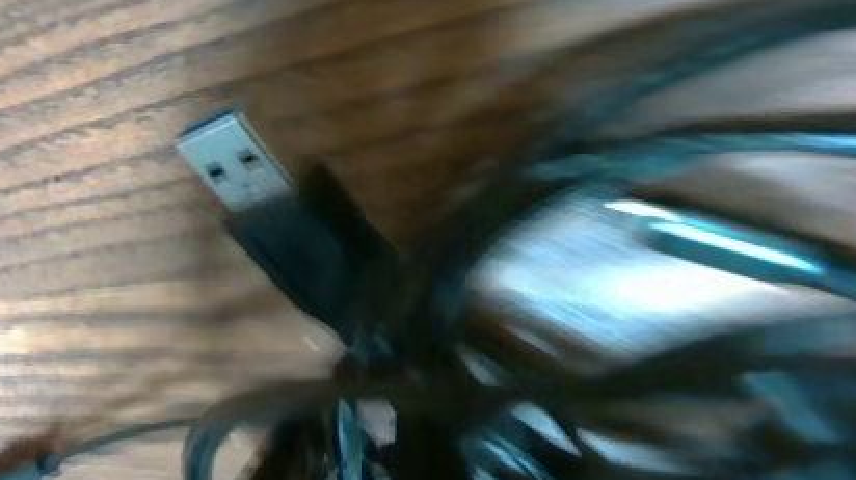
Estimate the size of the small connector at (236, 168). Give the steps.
Actual size ≈ 1.7 cm
Endpoints: (202, 122), (263, 203)
Size in the image = √((263 − 202)² + (203 − 122)²) = 101 px
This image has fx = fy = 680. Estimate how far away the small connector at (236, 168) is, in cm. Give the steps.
Depth = focal length × actual size ÷ size in the image = 680 × 1.7 ÷ 101 = 11.4 cm
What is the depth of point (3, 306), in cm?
14.1
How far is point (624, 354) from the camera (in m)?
0.119
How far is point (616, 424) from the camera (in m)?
0.125
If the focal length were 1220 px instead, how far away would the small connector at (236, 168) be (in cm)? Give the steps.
Depth = focal length × actual size ÷ size in the image = 1220 × 1.7 ÷ 101 = 20.5 cm
